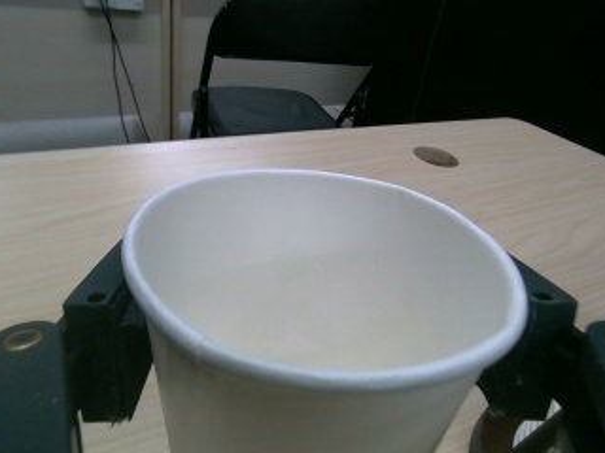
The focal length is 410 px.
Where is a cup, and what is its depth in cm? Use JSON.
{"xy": [329, 297], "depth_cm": 10.2}
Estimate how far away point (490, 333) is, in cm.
6.4
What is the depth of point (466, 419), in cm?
19.3
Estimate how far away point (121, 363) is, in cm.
7.2
